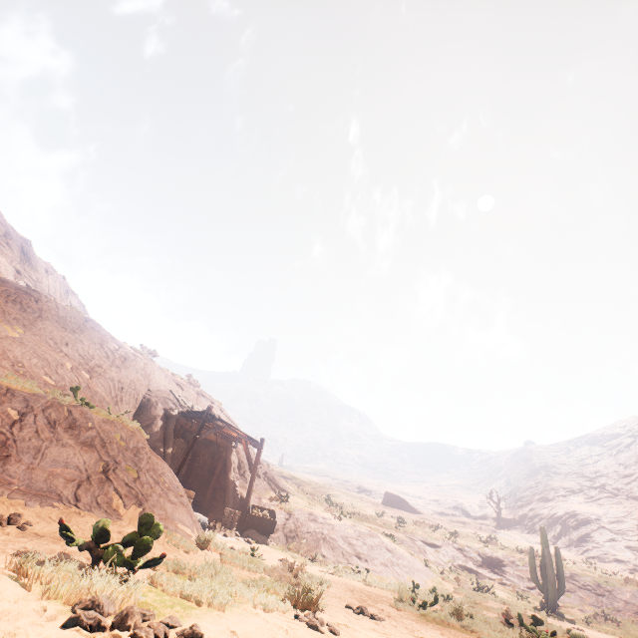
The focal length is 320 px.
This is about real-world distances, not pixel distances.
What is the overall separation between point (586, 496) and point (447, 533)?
43.2m

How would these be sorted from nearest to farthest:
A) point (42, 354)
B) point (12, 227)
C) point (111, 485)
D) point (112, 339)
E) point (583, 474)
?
point (111, 485) < point (42, 354) < point (112, 339) < point (12, 227) < point (583, 474)

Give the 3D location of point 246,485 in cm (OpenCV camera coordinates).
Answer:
(-449, 1036, 1980)

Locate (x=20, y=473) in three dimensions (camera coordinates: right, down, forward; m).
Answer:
(-6.18, 3.19, 6.61)

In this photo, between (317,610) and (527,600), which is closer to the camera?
(317,610)

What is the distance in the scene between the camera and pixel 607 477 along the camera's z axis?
60.2 metres

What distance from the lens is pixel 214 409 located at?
2259 cm

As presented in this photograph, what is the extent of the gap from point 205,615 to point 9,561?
1744mm

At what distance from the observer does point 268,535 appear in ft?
54.3

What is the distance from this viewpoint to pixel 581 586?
73.7ft

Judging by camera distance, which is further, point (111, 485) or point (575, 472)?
point (575, 472)

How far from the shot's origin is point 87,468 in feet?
25.1

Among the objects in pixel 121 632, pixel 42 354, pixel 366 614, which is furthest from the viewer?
pixel 42 354

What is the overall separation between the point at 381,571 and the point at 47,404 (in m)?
15.8

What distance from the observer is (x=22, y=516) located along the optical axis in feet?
17.4

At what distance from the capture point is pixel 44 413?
822 cm

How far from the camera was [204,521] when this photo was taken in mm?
12914

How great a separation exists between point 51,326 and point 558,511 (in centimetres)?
6940

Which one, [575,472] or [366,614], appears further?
[575,472]

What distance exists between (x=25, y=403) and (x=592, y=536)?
61.0 metres

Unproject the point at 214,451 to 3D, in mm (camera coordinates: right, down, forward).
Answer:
(-6572, 8333, 20125)

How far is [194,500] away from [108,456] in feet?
42.9

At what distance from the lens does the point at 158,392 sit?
56.9 ft
